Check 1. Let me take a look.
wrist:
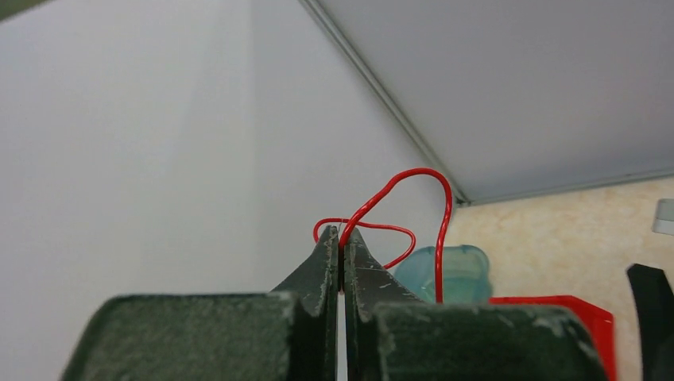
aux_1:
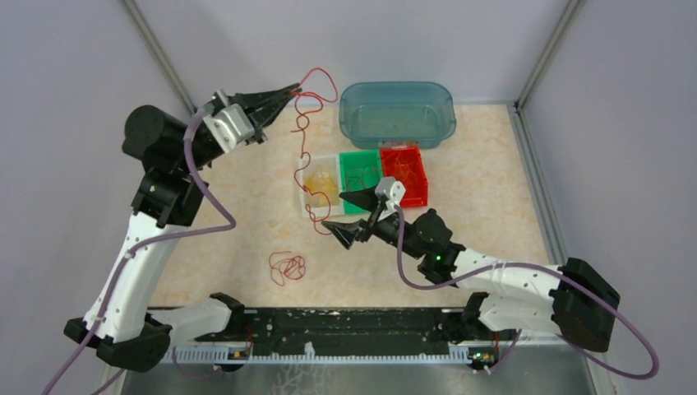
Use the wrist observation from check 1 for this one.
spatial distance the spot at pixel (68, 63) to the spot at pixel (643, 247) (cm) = 102.2
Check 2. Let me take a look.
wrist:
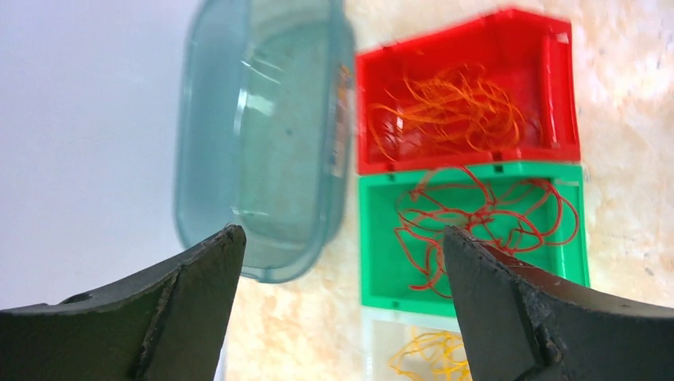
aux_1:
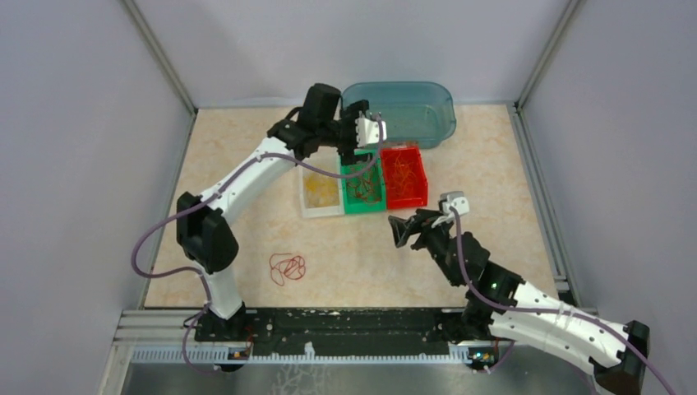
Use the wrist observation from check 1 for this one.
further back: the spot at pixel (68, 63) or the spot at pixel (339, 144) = spot at pixel (339, 144)
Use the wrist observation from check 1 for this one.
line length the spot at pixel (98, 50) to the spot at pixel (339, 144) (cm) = 50.7
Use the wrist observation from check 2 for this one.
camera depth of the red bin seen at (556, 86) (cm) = 27.7
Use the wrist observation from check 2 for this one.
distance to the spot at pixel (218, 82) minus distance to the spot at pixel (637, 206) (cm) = 22.2
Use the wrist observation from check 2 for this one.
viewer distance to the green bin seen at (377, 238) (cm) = 32.4
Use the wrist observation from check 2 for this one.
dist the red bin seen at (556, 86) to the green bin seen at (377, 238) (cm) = 19.8
